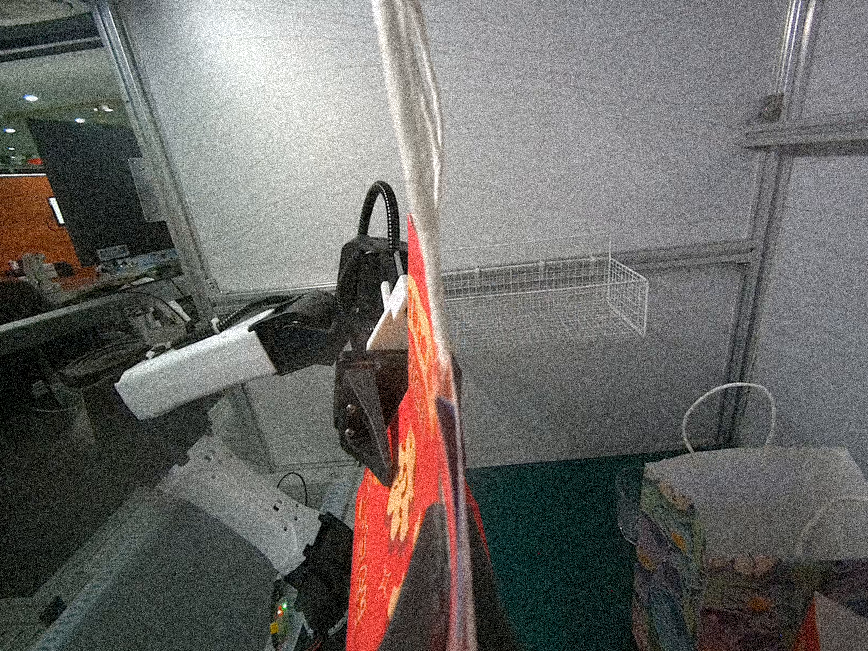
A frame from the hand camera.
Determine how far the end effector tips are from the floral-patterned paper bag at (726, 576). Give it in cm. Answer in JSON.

{"estimate_cm": 35.8}

